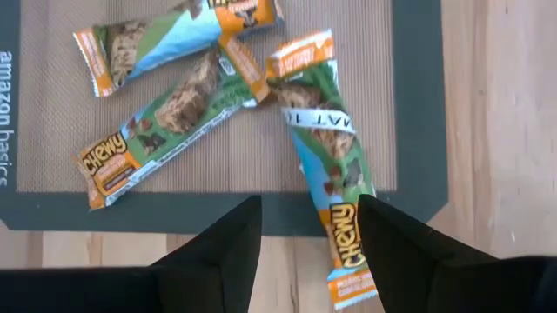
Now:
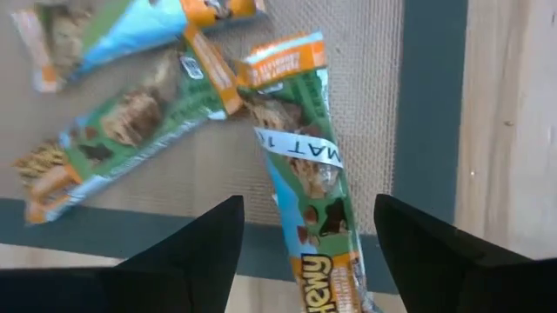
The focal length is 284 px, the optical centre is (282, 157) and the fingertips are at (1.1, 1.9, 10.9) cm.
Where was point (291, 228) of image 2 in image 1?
[318, 186]
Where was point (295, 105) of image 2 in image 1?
[315, 88]
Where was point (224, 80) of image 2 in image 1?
[253, 74]
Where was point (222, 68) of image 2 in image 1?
[251, 65]
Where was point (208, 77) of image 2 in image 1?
[239, 73]
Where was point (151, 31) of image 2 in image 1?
[192, 40]
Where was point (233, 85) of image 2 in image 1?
[262, 78]
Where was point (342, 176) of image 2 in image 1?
[356, 140]
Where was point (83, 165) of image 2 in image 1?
[140, 152]
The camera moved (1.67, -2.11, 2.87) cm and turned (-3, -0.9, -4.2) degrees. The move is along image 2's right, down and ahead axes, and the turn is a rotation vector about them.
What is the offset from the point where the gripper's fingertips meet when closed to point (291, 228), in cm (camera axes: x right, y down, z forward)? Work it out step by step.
Same point in image 1: (318, 186)
Lens distortion: small
With the camera's turn undone = (318, 186) rotated by (3, 0.9, 4.2) degrees = (321, 174)
Parallax in y = 174 - 228 = -54 px
Pixels from centre = 174 - 157 = 17 px
Depth = (focal length * move down - pixels from centre * move ahead) / parallax = (284 * (-2.11) - 17 * 2.87) / (-54) = (-599.24 - 48.79) / (-54) = -648.03 / (-54) = 12.0 cm
Right of the camera = (x - centre x) * depth / focal length = (291 - 282) * 12.0 / 284 = 0.4 cm
Down from the camera = (y - centre y) * depth / focal length = (228 - 157) * 12.0 / 284 = 3.0 cm
From the fingertips = (right, down, depth) - fingertips = (0.4, 3.0, 12.0) - (1.1, 1.9, 10.9) = (-0.7, 1.1, 1.1) cm
Between the fingers? maybe
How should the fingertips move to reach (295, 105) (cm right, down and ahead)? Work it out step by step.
Same point in image 1: (315, 88)
Lens distortion: small
With the camera's turn undone = (315, 88) rotated by (3, 0.9, 4.2) degrees = (326, 75)
Parallax in x = 326 - 295 = 31 px
Pixels from centre = 326 - 282 = 44 px
Depth = (focal length * move right - pixels from centre * move ahead) / parallax = (284 * 1.67 - 44 * 2.87) / 31 = (474.28 - 126.28) / 31 = 348 / 31 = 11.2 cm
Right of the camera = (x - centre x) * depth / focal length = (295 - 282) * 11.2 / 284 = 0.5 cm
Down from the camera = (y - centre y) * depth / focal length = (105 - 157) * 11.2 / 284 = -2.1 cm
From the fingertips = (right, down, depth) - fingertips = (0.5, -2.1, 11.2) - (1.1, 1.9, 10.9) = (-0.6, -4.0, 0.3) cm
Between the fingers? no
